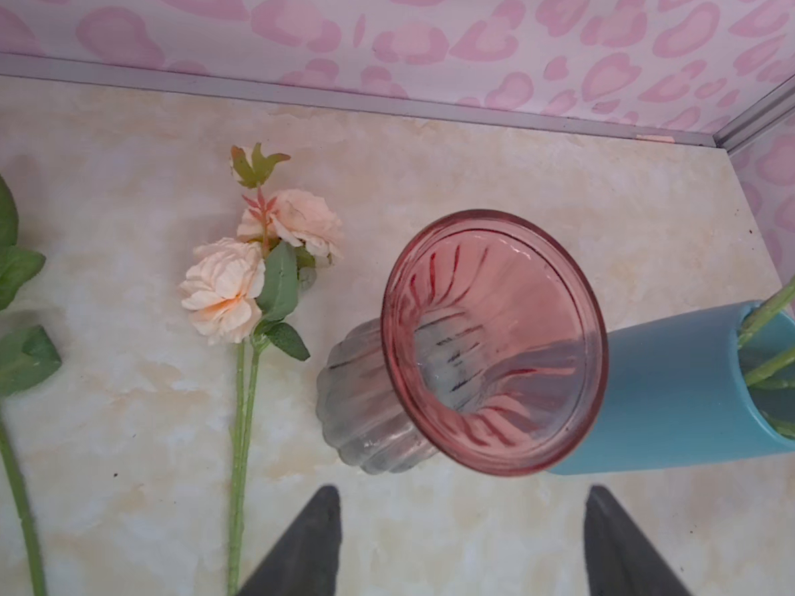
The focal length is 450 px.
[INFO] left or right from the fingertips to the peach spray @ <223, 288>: left
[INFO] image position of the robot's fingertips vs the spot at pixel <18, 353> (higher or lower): lower
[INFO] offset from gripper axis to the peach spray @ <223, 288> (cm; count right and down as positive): (-15.4, 6.4)
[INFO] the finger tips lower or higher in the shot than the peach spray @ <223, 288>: lower
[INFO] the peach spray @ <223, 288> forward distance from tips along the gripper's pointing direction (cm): 19.8
